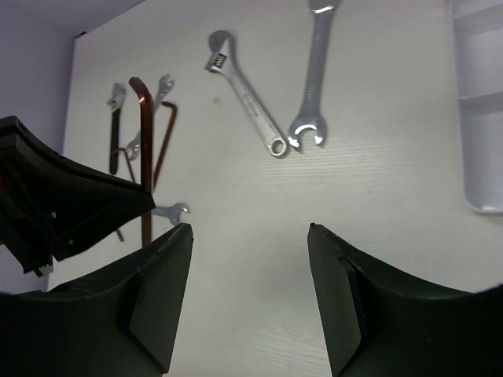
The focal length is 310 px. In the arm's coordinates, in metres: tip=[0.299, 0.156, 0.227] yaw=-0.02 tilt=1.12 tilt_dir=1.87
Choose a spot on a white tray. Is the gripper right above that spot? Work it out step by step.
White tray: pixel (477, 17)
Going straight down, the gripper lands at: (366, 235)
Offset right in the picture ≈ 0.118 m
Offset up in the picture ≈ 0.198 m
Picture right, in the arm's axes = (cos(yaw), sin(yaw)) = (cos(-0.02), sin(-0.02)) = (1.000, -0.020)
Picture up, in the arm's axes = (-sin(yaw), cos(yaw)) = (0.020, 1.000)
Move = offset right · picture right + offset up · picture up = 0.118 · (1.000, -0.020) + 0.198 · (0.020, 1.000) = (0.122, 0.196) m
New position = tip + move = (0.299, 0.156) + (0.122, 0.196) = (0.421, 0.352) m
Distance to move = √(0.122² + 0.196²) = 0.231 m
Lined up (within 0.02 m)? 0.231 ≥ 0.02, so no
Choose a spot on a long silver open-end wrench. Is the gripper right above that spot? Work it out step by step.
Long silver open-end wrench: pixel (222, 63)
Going straight down, the gripper lands at: (366, 235)
Offset right in the picture ≈ -0.190 m
Offset up in the picture ≈ 0.261 m
Picture right, in the arm's axes = (cos(yaw), sin(yaw)) = (cos(-0.02), sin(-0.02)) = (1.000, -0.020)
Picture up, in the arm's axes = (-sin(yaw), cos(yaw)) = (0.020, 1.000)
Move = offset right · picture right + offset up · picture up = -0.190 · (1.000, -0.020) + 0.261 · (0.020, 1.000) = (-0.185, 0.265) m
New position = tip + move = (0.299, 0.156) + (-0.185, 0.265) = (0.114, 0.421) m
Distance to move = √((-0.185)² + 0.265²) = 0.323 m
Lined up (within 0.02 m)? 0.323 ≥ 0.02, so no
